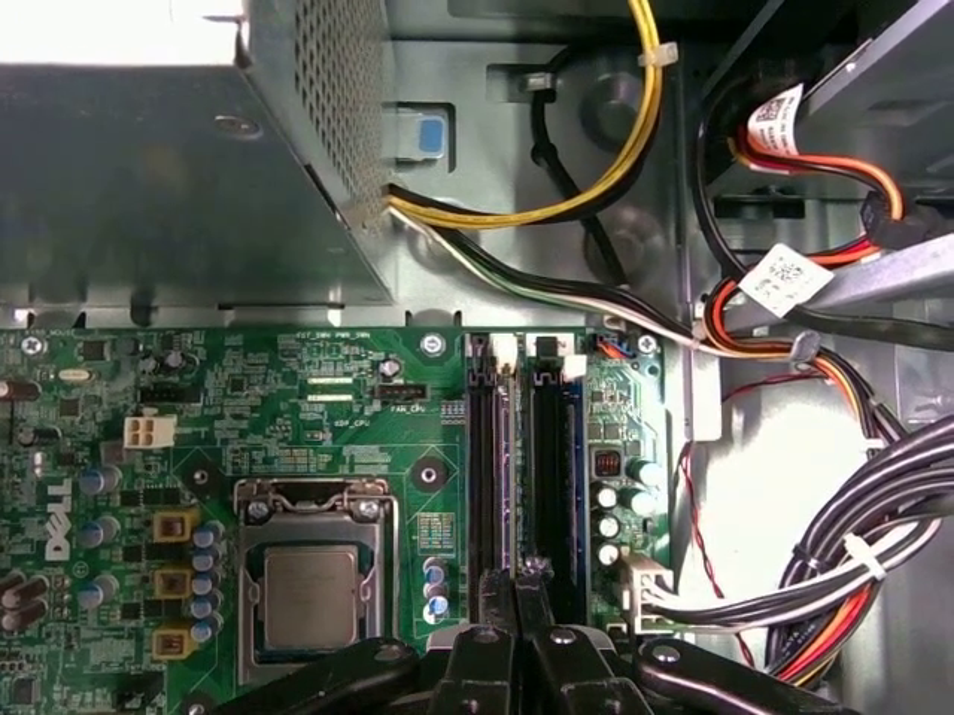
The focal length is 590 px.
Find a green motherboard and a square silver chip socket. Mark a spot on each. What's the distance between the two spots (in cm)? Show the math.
Green motherboard: at (298, 371), depth ≈ 19.8 cm
Square silver chip socket: at (307, 595), depth ≈ 18.7 cm
Difference in the image plane ≈ 7.1 cm
Depth difference = 19.8 - 18.7 = 1.1 cm
Total distance = sqrt(difference in the image plane^2 + depth difference^2) = sqrt(7.1^2 + 1.1^2) = 7.2 cm
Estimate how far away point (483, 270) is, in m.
0.194
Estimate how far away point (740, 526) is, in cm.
21.4
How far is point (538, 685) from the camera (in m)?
0.095
